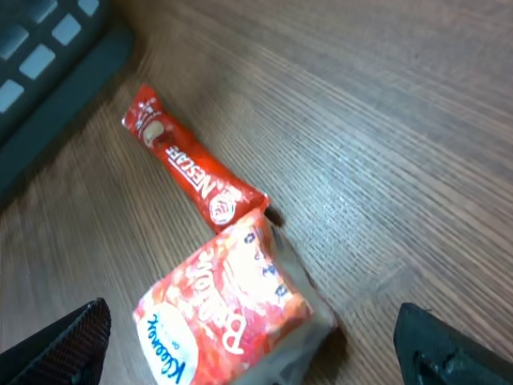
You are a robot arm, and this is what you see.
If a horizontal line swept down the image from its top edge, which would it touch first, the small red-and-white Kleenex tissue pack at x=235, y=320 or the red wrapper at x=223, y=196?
The red wrapper.
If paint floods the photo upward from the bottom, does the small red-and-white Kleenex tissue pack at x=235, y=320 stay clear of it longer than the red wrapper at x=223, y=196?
No.
